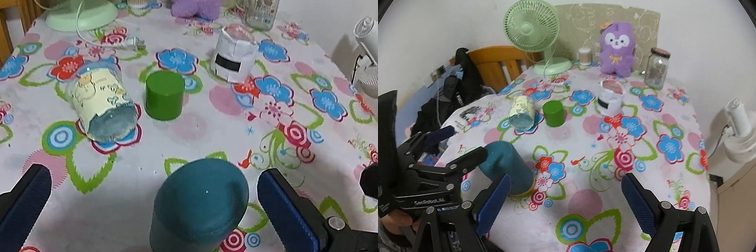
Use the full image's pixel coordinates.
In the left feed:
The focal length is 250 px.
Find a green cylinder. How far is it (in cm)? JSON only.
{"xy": [165, 96], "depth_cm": 30.0}
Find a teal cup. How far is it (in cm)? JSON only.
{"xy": [197, 212], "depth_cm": 12.9}
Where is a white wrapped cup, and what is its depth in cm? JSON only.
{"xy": [233, 54], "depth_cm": 36.1}
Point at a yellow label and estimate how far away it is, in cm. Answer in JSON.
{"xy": [101, 104], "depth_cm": 26.1}
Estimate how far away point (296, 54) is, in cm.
48.7
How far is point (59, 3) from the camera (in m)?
0.620
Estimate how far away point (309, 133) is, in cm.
31.1
